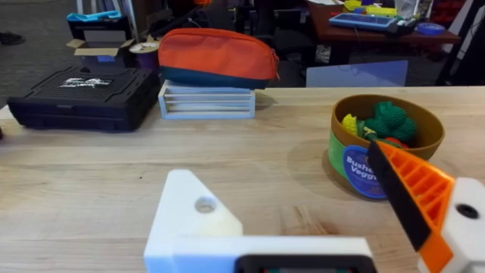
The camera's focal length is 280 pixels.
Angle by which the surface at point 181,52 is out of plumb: 31 deg
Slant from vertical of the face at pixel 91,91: 89 deg
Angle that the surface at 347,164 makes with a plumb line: 7 deg
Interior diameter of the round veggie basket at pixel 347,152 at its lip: 13.0 centimeters
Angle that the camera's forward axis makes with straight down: 55 deg
